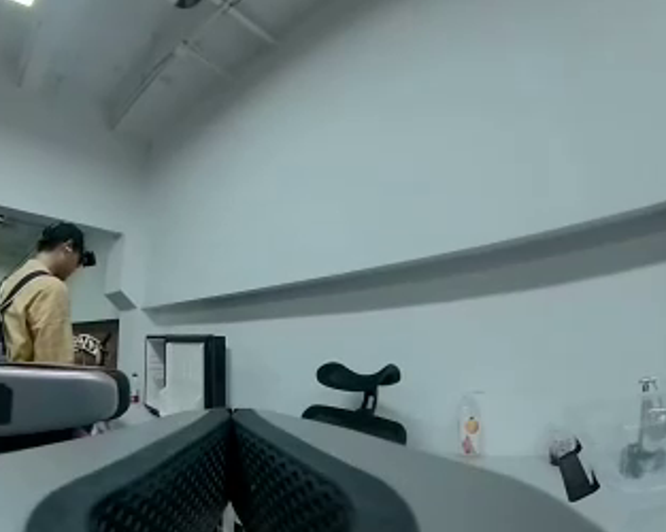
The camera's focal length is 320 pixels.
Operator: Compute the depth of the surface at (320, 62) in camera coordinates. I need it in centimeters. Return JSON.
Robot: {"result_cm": 158.2}
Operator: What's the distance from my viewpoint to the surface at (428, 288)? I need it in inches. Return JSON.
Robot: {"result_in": 51.4}
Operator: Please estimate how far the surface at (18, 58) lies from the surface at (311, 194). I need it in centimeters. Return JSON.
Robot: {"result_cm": 270.3}
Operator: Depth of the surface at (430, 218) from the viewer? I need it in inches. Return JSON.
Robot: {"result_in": 46.8}
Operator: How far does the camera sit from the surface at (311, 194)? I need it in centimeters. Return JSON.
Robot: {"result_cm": 149.7}
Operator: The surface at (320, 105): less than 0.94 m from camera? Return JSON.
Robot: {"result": false}
